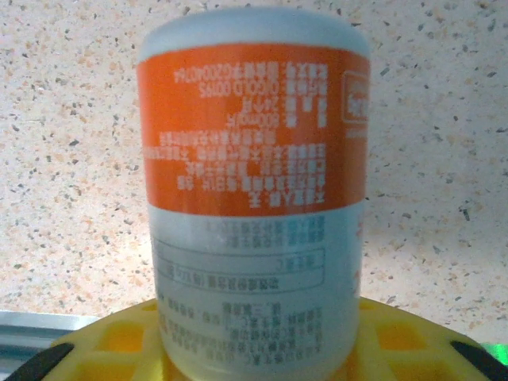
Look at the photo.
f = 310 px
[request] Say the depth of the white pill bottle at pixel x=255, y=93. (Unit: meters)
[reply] about 0.049 meters
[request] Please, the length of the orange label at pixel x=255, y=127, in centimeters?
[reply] about 4.3 centimeters
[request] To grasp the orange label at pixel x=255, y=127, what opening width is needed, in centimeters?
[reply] about 2.8 centimeters
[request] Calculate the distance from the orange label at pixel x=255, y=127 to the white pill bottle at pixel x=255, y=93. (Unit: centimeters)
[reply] about 0.5 centimeters
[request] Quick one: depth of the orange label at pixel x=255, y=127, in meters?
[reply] about 0.050 meters
